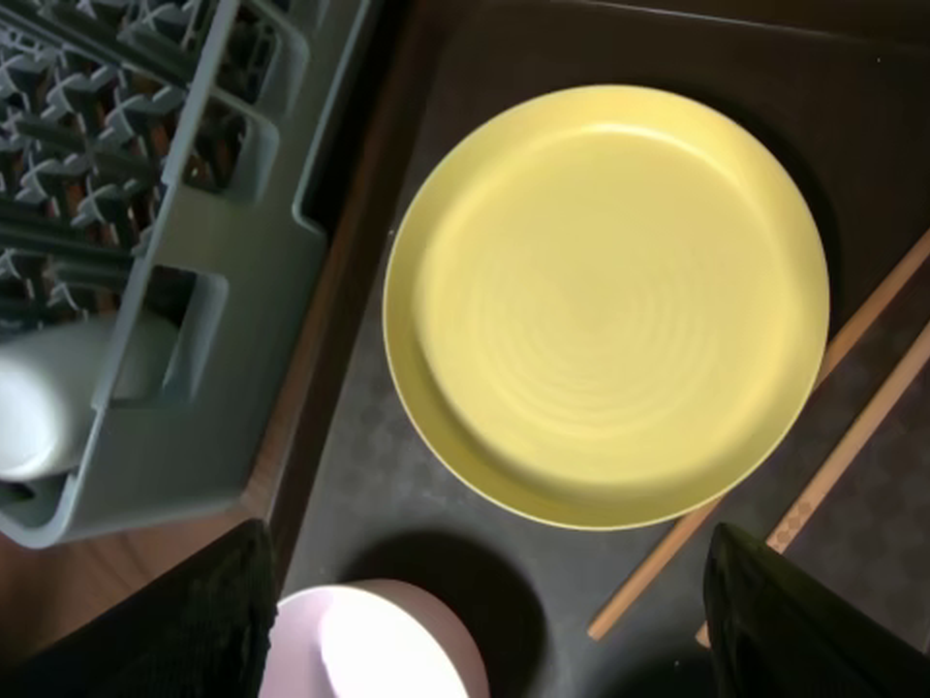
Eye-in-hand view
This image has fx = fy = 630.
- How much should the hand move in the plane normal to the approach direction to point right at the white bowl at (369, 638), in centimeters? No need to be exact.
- 5 cm left and 18 cm down
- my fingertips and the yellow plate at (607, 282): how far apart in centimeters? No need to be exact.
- 20 cm
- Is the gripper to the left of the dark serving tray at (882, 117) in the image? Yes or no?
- yes
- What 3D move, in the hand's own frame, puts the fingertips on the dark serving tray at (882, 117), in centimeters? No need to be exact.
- 16 cm right, 5 cm up and 19 cm forward
